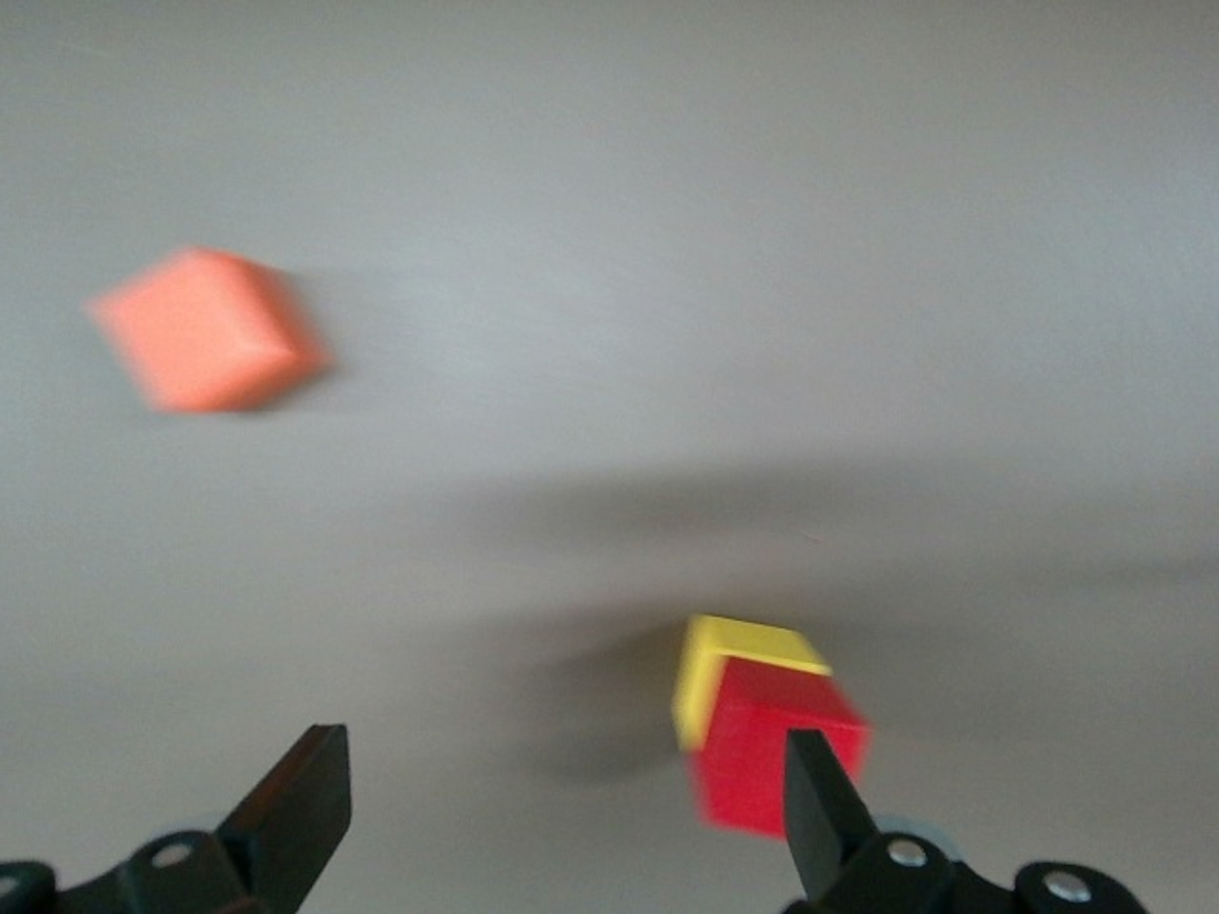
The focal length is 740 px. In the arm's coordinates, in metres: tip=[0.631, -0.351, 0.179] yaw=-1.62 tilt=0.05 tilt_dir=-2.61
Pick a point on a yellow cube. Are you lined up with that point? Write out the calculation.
Yellow cube: at (734, 657)
Going straight down, the gripper lands at: (583, 543)
Offset right in the picture ~ 0.065 m
Offset up in the picture ~ -0.044 m
Picture right, in the arm's axes = (cos(yaw), sin(yaw)) = (cos(-1.62), sin(-1.62)) = (-0.049, -0.999)
Picture up, in the arm's axes = (-sin(yaw), cos(yaw)) = (0.999, -0.049)
Move = offset right * picture right + offset up * picture up = 0.065 * (-0.049, -0.999) + (-0.044) * (0.999, -0.049) = (-0.047, -0.063) m
Target = tip + move = (0.631, -0.351) + (-0.047, -0.063) = (0.584, -0.414) m
Length of the move = sqrt((-0.047)**2 + (-0.063)**2) = 0.079 m
Lined up (within 0.02 m)? 0.079 >= 0.02, so no
